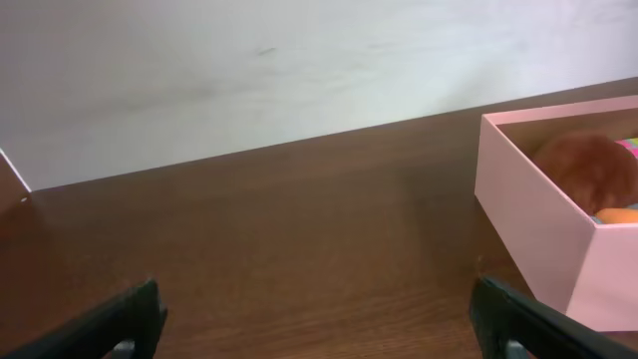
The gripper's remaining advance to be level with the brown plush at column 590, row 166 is 19.3 centimetres.
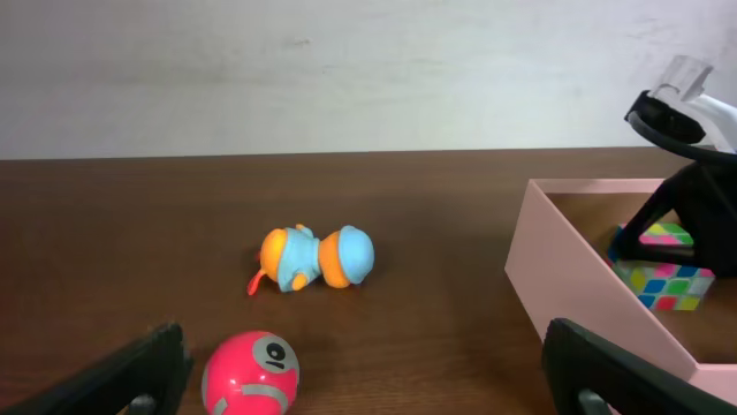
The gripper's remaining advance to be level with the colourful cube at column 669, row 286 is 17.9 centimetres.
